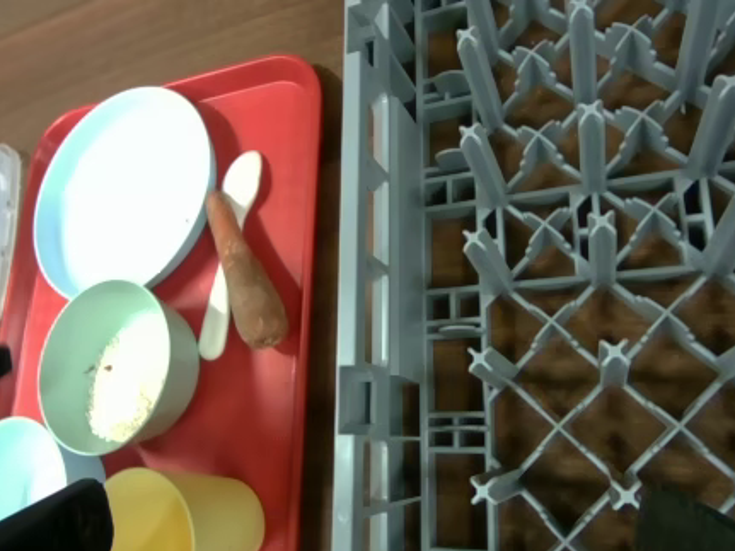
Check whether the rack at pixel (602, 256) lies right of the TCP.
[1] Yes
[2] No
[1]
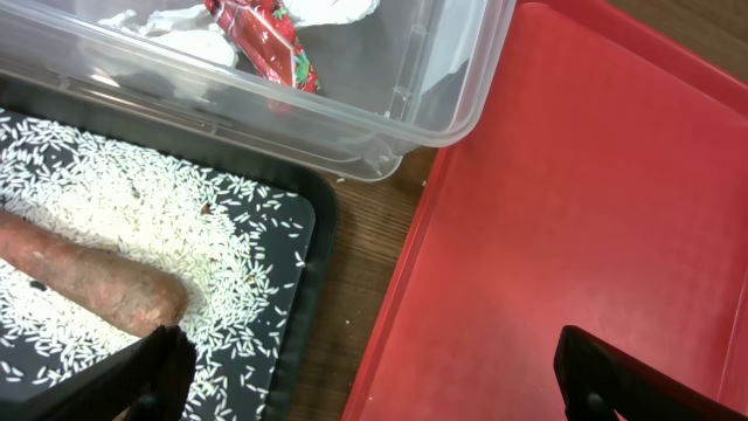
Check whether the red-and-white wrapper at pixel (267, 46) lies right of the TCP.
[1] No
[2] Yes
[1]
